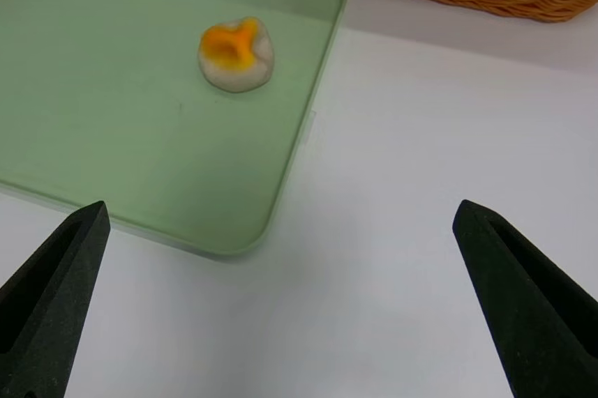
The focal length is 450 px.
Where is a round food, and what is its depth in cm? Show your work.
Position in the image: (235, 53)
Edges: (199, 65), (272, 48)
Size in the image = √((272 − 199)² + (65 − 48)²) = 75 px
Physical size ≈ 5.9 cm
Depth = focal length × physical size ÷ size in the image = 450 × 5.9 ÷ 75 = 35.4 cm
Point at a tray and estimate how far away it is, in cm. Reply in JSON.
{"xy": [52, 98], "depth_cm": 40.4}
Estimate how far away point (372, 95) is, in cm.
36.3
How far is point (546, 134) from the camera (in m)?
0.334
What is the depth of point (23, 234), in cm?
37.3
